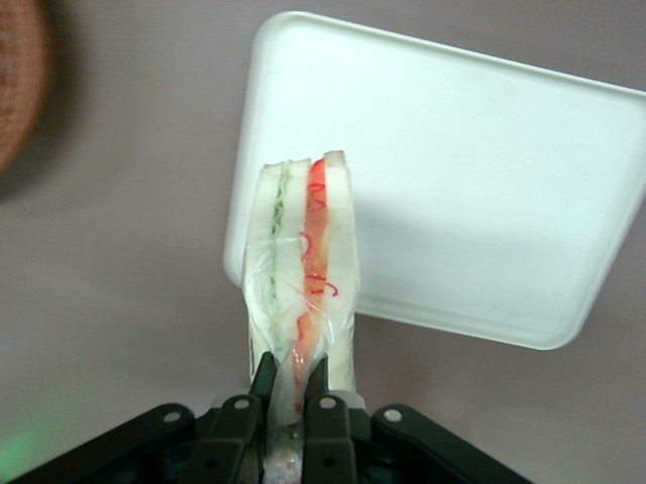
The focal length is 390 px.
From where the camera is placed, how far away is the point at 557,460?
1.555 feet

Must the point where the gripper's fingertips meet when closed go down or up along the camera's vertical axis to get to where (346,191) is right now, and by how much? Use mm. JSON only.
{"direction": "up", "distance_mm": 77}

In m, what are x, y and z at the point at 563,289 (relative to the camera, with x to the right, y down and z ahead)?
(0.250, 0.045, 0.408)

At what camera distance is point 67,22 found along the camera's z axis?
0.35 meters

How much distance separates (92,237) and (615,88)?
52.5cm

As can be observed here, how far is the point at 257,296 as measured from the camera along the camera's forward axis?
5.96 inches

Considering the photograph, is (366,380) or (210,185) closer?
(210,185)

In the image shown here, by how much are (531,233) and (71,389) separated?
54.8 centimetres

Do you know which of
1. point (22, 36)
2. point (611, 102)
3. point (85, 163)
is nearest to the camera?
point (22, 36)

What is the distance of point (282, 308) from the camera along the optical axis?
147 mm

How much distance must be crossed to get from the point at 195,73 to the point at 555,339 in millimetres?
459

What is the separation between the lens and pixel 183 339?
44.2cm

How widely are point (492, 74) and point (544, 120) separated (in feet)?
0.22

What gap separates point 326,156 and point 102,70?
29.2cm

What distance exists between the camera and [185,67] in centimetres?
35.8

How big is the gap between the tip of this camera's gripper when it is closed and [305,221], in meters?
0.06

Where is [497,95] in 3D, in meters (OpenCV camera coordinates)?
(0.156, -0.139, 0.355)

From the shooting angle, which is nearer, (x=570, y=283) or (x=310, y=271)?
(x=310, y=271)

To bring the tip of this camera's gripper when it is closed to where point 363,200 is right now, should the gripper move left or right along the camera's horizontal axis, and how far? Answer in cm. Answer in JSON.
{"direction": "right", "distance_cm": 5.0}

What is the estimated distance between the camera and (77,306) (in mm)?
432

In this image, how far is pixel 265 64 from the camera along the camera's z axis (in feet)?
1.16

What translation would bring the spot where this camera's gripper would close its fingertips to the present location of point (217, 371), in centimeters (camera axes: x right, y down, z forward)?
(-11.3, 9.2, 28.9)

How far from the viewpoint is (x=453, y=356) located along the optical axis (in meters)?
0.44

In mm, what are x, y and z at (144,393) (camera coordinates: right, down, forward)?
(-216, 175, 464)

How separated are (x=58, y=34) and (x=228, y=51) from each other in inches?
5.95

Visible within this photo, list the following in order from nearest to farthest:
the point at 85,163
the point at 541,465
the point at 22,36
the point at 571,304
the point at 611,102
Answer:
the point at 22,36
the point at 611,102
the point at 85,163
the point at 571,304
the point at 541,465

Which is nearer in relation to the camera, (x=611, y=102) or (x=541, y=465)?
(x=611, y=102)
